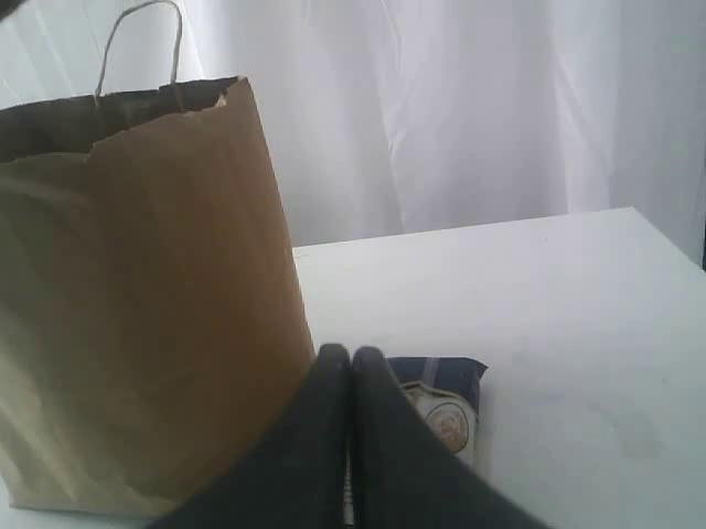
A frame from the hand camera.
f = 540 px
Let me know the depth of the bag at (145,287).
Depth: 10.7 inches.

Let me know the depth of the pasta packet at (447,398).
Depth: 15.4 inches.

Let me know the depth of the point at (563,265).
Depth: 23.7 inches.

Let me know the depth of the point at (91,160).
Depth: 9.5 inches.

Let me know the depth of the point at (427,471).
Depth: 2.8 inches.

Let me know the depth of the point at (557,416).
Depth: 15.8 inches.

